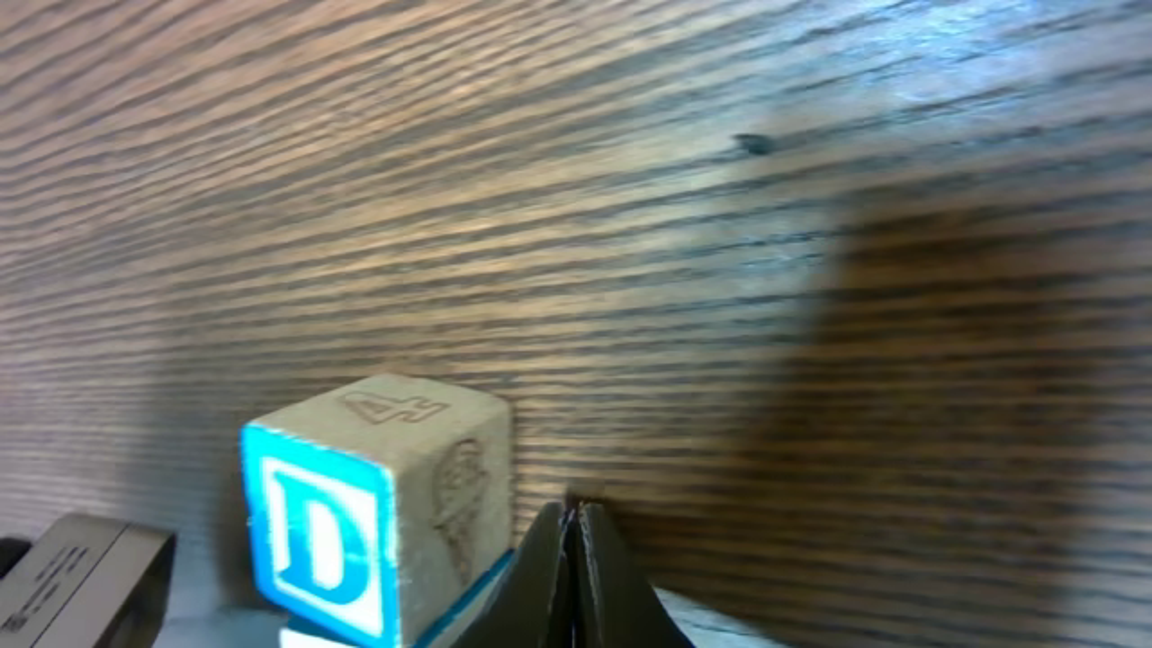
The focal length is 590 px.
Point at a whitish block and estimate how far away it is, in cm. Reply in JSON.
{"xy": [378, 461], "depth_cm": 7.7}
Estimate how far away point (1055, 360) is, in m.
0.067
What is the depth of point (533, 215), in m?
0.093
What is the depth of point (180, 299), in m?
0.139
